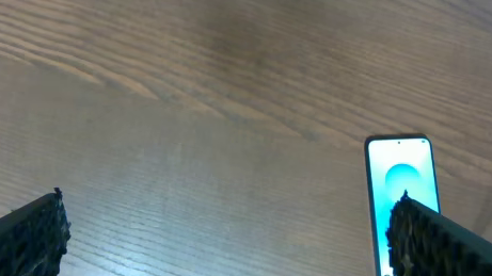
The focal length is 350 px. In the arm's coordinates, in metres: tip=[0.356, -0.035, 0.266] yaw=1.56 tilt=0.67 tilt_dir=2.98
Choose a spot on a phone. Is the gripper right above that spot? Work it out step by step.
Phone: at (398, 155)
Spot straight below the gripper: (200, 181)
Gap right in the image ≈ 0.216 m
Gap up in the image ≈ 0.029 m
Image right, in the arm's axes = (cos(yaw), sin(yaw)) = (cos(1.56), sin(1.56)) = (0.011, 1.000)
Image up, in the arm's axes = (-sin(yaw), cos(yaw)) = (-1.000, 0.011)
Move = gap right · image right + gap up · image up = 0.216 · (0.011, 1.000) + 0.029 · (-1.000, 0.011) = (-0.027, 0.216) m
Goal = tip + move = (0.356, -0.035) + (-0.027, 0.216) = (0.329, 0.181) m
Length of the move = √((-0.027)² + 0.216²) = 0.218 m
Lined up (within 0.02 m)? 0.218 ≥ 0.02, so no
